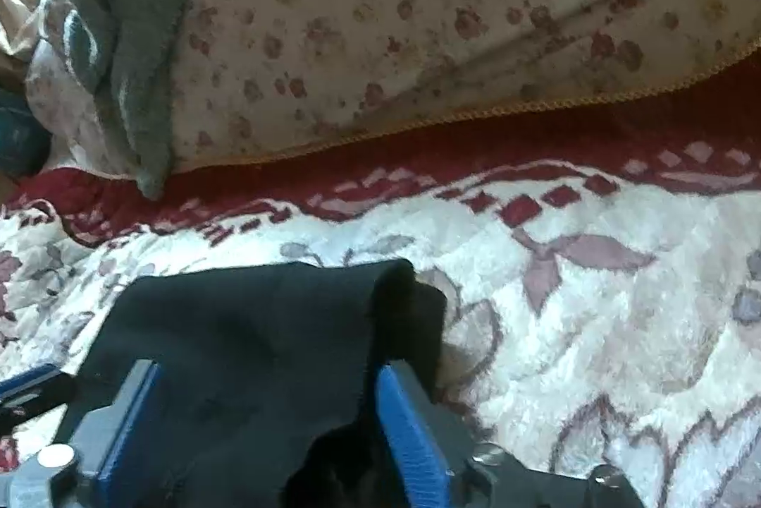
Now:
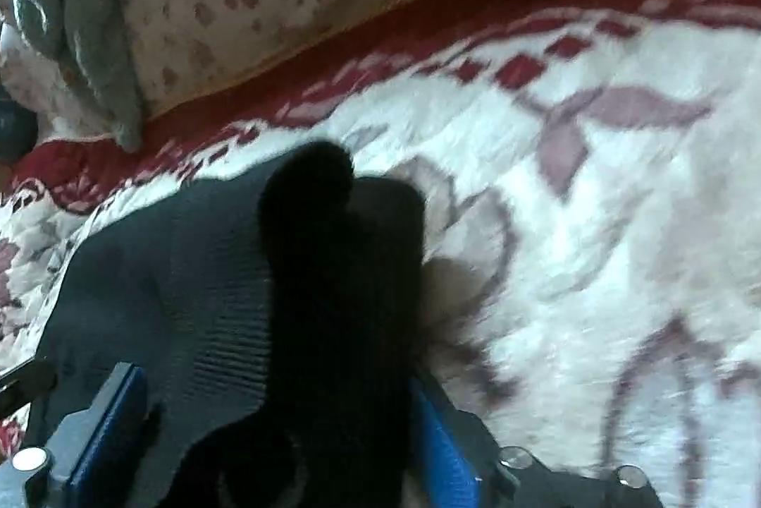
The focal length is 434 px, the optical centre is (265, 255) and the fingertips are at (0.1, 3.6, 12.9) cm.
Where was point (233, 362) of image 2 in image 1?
[326, 401]
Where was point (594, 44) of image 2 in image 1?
[580, 197]
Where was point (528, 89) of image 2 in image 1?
[524, 227]
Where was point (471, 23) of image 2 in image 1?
[488, 158]
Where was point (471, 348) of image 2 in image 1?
[465, 405]
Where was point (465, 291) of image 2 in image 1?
[463, 368]
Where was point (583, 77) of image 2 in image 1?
[566, 224]
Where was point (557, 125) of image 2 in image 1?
[541, 259]
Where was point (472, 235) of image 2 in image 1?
[471, 330]
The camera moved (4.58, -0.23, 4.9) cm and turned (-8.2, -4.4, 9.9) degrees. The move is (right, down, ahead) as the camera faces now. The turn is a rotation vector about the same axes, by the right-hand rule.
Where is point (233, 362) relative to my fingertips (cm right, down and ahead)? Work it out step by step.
In image 1: (326, 401)
Lens distortion: small
Corrected for the turn = (326, 401) rotated by (8.2, 4.4, -9.9) degrees = (376, 322)
Shift in x = 376 - 233 = 143 px
Pixels from centre = 376 - 265 = 111 px
Depth = (focal length × move right - pixels from centre × move ahead) / shift = (434 × 4.58 - 111 × 4.9) / 143 = (1987.72 - 543.9) / 143 = 1443.82 / 143 = 10.1 cm
Right of the camera = (x - centre x) × depth / focal length = (233 - 265) × 10.1 / 434 = -0.7 cm
Down from the camera = (y - centre y) × depth / focal length = (362 - 255) × 10.1 / 434 = 2.5 cm
Offset = (right, down, depth) - fingertips = (-0.7, 2.5, 10.1) - (0.1, 3.6, 12.9) = (-0.8, -1.1, -2.8) cm
Between the fingers? maybe
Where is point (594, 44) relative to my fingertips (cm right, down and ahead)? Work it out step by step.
In image 1: (580, 197)
Lens distortion: too large to triangulate
Depth ≈ 13.2 cm
Right of the camera ≈ 14.5 cm
Down from the camera ≈ -9.3 cm
Offset = (right, down, depth) - fingertips = (14.5, -9.3, 13.2) - (0.1, 3.6, 12.9) = (14.4, -12.9, 0.3) cm
Between the fingers? no
